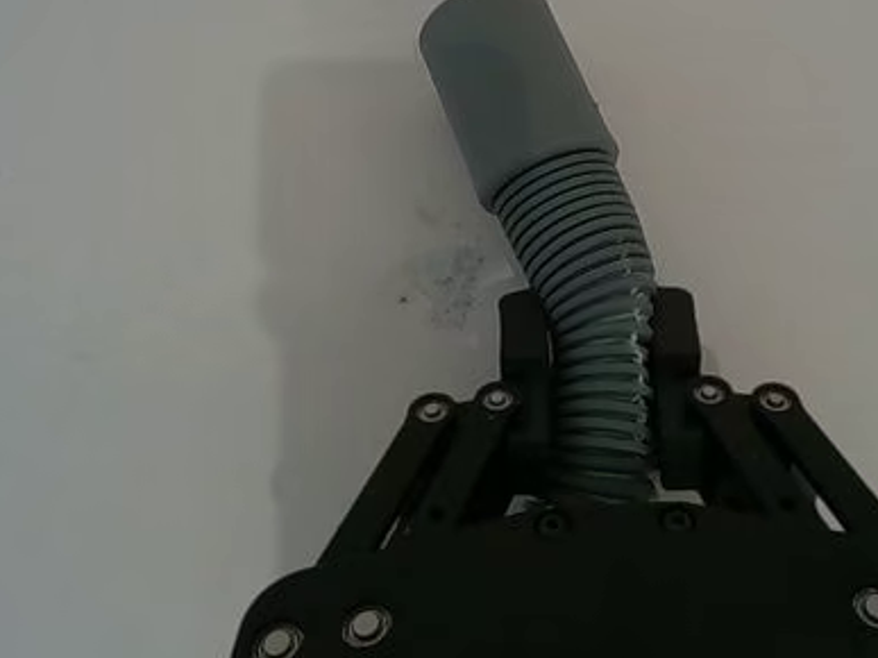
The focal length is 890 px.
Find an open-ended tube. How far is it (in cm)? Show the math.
Position in the image: (516, 78)
Edge pixels: (517, 254), (638, 217)
Apparent size = sqrt((638 - 517)^2 + (254 - 217)^2) = 127 px
True size: about 2.4 cm
Depth = focal length * true size / apparent size = 890 * 2.4 / 127 = 16.8 cm
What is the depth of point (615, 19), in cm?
20.1
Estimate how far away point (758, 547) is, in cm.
11.0
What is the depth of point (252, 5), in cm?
19.6
